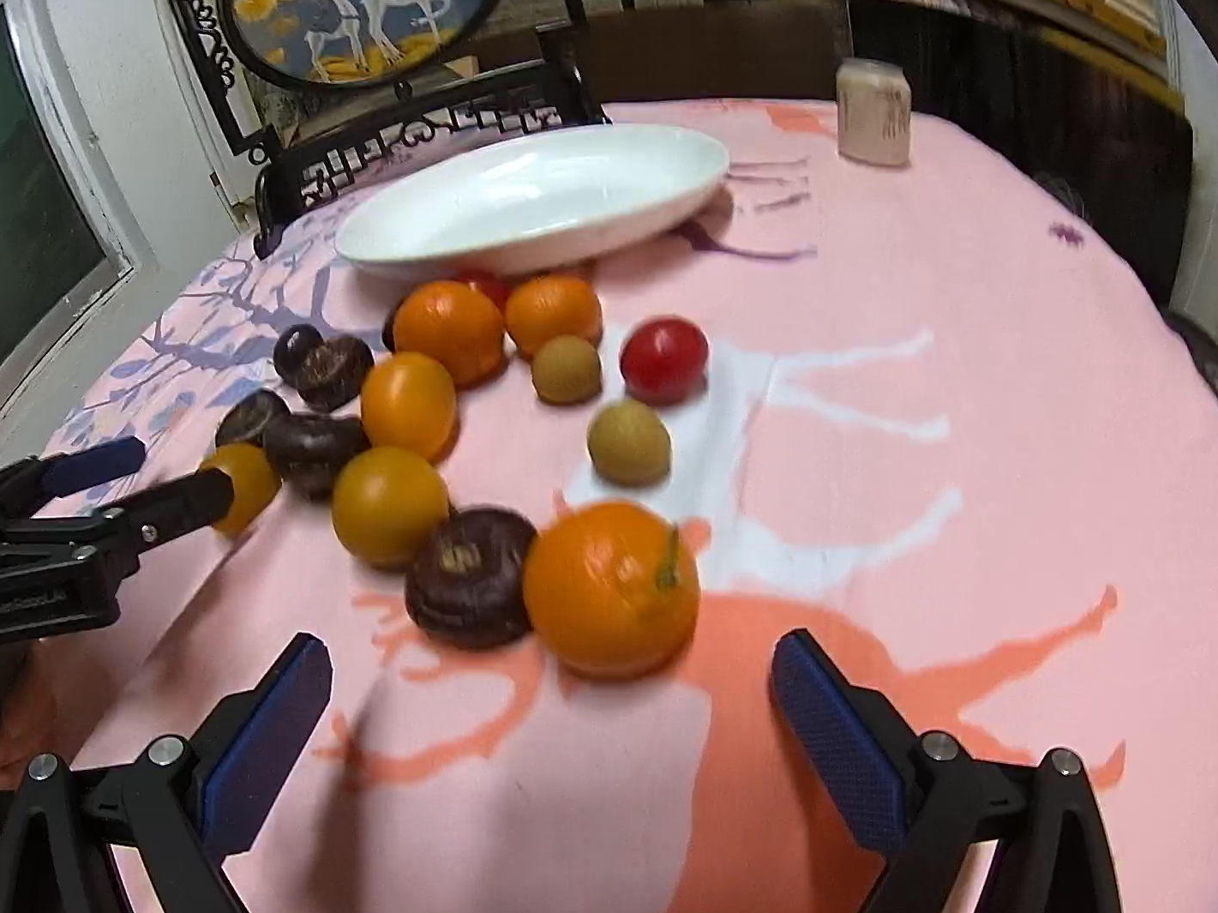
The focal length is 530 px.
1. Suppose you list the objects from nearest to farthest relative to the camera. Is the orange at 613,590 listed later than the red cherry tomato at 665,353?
no
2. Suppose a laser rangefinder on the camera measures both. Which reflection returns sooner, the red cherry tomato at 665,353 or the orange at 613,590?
the orange
